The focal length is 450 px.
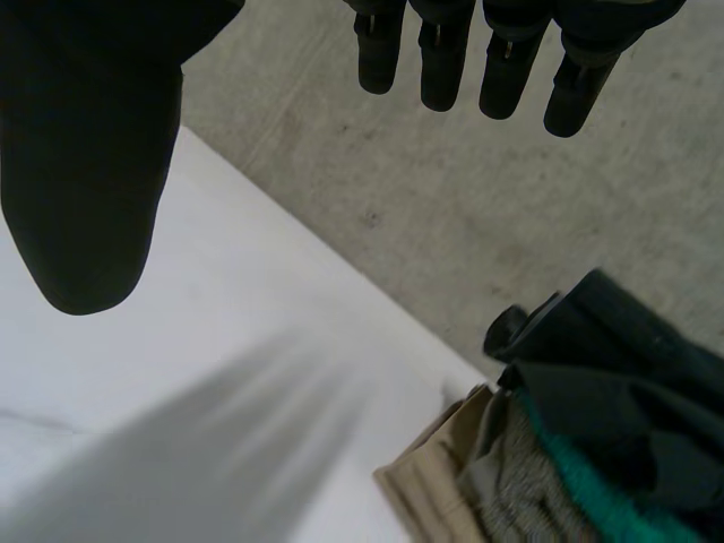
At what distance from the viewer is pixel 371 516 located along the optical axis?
0.845 feet

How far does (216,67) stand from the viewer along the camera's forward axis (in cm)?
68.3

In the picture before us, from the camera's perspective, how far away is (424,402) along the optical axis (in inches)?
17.00

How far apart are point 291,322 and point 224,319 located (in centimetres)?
7.5

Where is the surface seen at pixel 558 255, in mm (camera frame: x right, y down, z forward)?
(268, -17, 596)

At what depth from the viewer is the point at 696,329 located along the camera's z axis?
0.566 m

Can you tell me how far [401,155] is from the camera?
0.631 m

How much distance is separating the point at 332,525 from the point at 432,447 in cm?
7.4

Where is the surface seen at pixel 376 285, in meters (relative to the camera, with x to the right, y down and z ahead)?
(0.027, 0.026, 0.666)

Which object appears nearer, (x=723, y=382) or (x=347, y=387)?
(x=723, y=382)

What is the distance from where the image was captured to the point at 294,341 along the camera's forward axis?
0.366 metres

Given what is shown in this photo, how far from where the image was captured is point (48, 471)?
0.169m

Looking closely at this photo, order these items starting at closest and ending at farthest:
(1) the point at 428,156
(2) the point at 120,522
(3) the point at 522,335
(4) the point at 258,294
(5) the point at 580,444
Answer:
(2) the point at 120,522 < (5) the point at 580,444 < (3) the point at 522,335 < (4) the point at 258,294 < (1) the point at 428,156

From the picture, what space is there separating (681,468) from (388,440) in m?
0.188

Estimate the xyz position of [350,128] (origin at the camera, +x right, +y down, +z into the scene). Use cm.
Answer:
(-1.1, -20.2, 64.4)

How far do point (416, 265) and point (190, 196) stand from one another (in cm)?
32.4

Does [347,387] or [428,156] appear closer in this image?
[347,387]

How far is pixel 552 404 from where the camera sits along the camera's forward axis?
22.4cm

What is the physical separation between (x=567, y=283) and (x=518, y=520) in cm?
43.0

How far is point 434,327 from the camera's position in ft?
2.140

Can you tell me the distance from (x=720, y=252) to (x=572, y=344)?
1.475 feet

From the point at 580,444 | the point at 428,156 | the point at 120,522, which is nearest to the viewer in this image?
the point at 120,522

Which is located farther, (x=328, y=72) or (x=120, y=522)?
(x=328, y=72)
